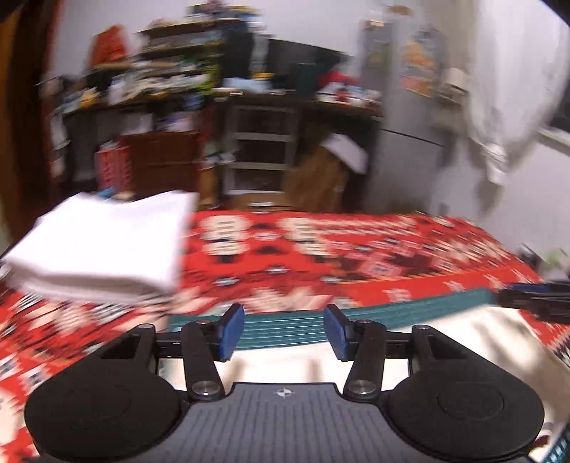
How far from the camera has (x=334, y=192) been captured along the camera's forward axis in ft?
5.520

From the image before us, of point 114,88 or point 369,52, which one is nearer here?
point 114,88

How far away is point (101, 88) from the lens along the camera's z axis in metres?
1.206

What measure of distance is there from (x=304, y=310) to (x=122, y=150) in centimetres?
174.7

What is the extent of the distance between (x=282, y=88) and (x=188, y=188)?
84.4 cm

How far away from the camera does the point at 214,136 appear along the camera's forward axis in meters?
1.401

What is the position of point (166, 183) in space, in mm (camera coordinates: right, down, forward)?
(-745, -408, 1520)

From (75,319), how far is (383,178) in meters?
1.686

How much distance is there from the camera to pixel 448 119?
125.9cm

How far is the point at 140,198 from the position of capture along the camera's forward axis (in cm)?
155.5

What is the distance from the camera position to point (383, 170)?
1541 mm

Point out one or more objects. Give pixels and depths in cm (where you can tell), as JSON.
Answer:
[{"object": "white garment", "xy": [463, 342]}, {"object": "green cutting mat", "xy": [285, 327], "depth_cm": 24.8}]

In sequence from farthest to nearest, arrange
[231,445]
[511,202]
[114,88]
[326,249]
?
1. [114,88]
2. [511,202]
3. [326,249]
4. [231,445]

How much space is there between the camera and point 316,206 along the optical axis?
1667 mm

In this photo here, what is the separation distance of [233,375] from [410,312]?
0.214m

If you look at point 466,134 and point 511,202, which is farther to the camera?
point 466,134

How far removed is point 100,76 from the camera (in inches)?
45.61

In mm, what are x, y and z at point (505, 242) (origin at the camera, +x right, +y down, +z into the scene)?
(1224, -32, 1101)
